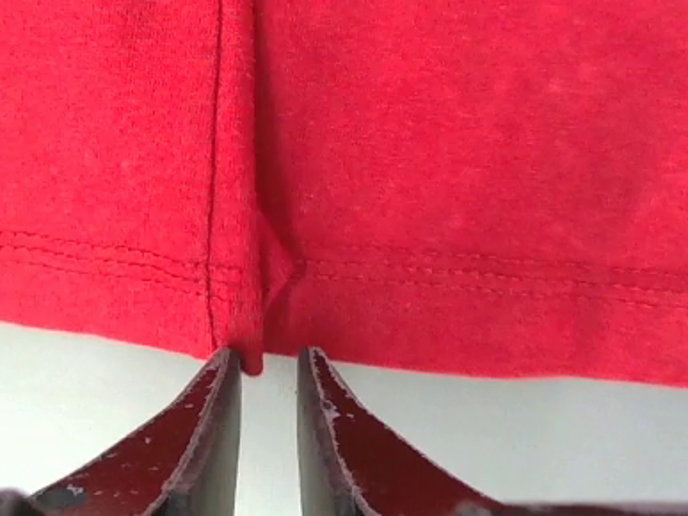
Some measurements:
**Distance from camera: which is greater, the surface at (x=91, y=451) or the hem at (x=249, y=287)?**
The surface at (x=91, y=451).

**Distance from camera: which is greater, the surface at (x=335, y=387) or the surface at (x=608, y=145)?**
The surface at (x=608, y=145).

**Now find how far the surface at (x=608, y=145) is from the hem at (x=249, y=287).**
78 millimetres.

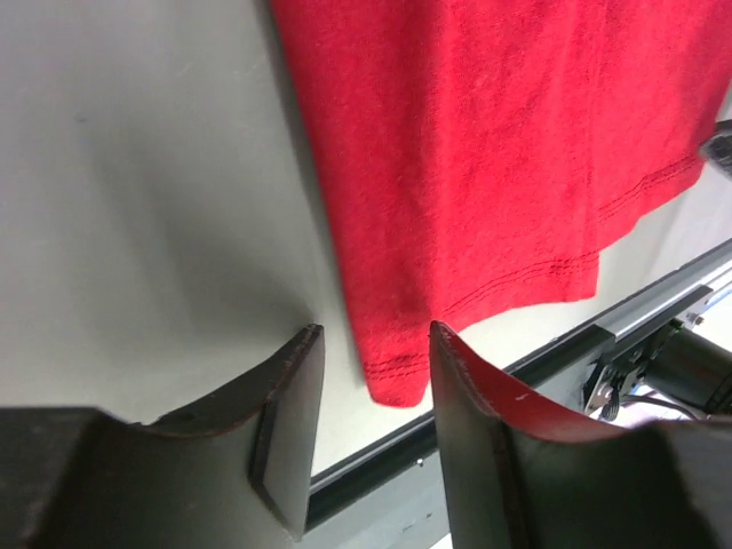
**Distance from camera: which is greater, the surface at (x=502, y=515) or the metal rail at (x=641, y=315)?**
The metal rail at (x=641, y=315).

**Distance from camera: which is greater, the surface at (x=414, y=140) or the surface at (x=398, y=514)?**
The surface at (x=398, y=514).

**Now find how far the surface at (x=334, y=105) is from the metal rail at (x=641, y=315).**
347 millimetres.

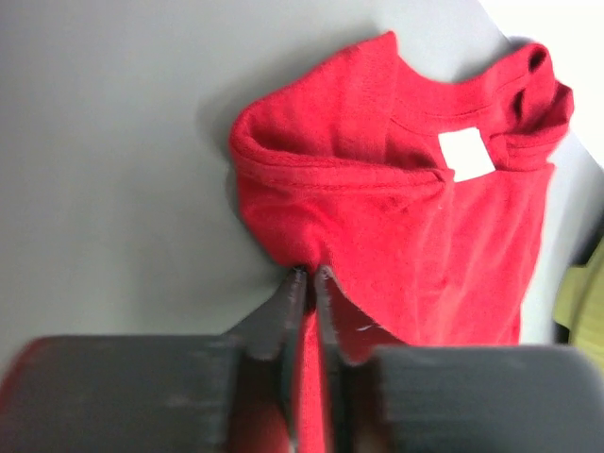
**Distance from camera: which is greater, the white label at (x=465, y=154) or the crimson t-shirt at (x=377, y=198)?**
The white label.

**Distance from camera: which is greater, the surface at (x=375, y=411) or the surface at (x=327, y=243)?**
The surface at (x=327, y=243).

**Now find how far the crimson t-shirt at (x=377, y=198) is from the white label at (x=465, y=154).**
84 millimetres.

